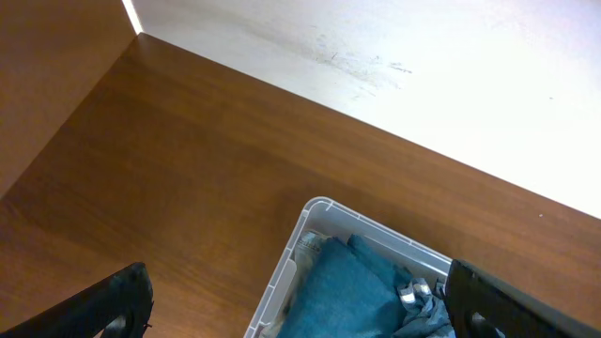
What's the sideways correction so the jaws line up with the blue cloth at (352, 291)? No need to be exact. 0.07 m to the right
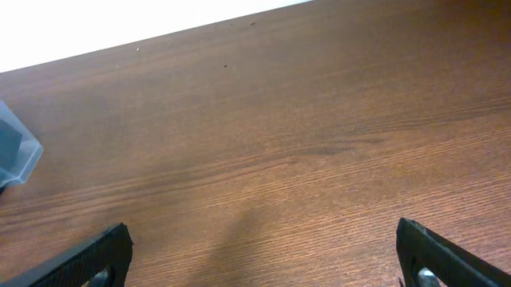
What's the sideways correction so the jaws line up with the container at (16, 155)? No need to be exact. 0.30 m to the left
